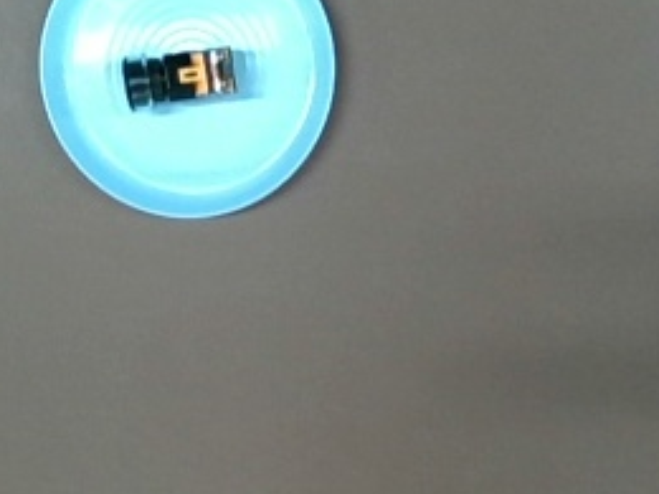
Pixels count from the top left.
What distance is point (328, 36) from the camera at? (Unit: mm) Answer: 607
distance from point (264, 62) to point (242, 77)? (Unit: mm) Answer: 17
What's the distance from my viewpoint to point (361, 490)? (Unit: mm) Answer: 659
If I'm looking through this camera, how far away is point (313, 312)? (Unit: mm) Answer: 644
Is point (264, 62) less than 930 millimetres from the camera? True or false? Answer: True
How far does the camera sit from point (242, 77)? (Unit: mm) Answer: 617
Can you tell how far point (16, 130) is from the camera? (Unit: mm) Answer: 636
